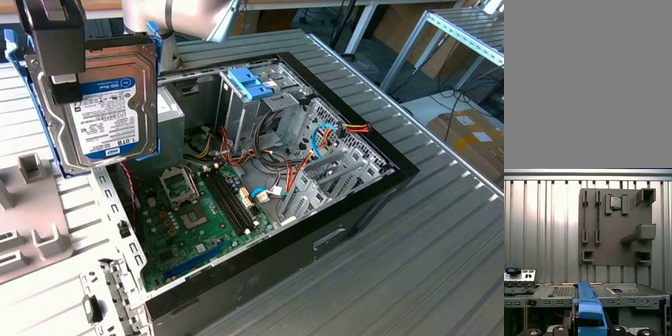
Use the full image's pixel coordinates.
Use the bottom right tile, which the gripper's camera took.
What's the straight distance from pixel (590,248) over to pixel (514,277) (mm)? 216
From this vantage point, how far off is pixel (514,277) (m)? 0.308
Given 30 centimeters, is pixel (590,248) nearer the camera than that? Nope
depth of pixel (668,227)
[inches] 18.8
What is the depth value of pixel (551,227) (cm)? 45.2
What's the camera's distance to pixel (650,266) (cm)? 47.0
